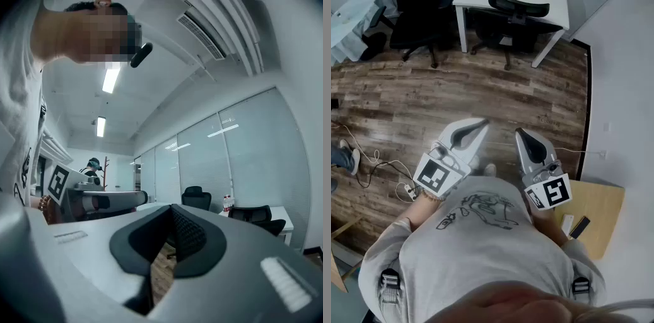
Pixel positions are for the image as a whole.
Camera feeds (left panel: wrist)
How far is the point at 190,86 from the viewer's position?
6.027ft

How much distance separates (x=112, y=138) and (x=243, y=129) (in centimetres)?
454.1

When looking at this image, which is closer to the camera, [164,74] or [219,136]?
[219,136]

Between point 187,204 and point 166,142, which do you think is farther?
point 166,142

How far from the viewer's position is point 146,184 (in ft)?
10.784

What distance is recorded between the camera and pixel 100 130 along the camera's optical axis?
2.606m

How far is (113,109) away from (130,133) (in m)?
1.474

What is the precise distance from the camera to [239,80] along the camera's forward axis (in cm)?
93.8

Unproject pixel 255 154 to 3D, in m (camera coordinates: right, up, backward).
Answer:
(1.176, 0.090, -0.858)

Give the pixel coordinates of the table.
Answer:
(286, 218)

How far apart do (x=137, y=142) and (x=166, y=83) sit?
9.769ft

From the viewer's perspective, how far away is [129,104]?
7.652ft

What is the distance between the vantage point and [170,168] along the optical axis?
2.272 metres

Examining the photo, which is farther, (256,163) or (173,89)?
(173,89)

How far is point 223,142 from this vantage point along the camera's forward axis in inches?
49.34

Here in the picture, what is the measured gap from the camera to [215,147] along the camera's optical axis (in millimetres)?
1364

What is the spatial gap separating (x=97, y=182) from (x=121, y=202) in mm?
103

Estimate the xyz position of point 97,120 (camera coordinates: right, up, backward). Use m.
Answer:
(-1.632, 1.014, -2.130)
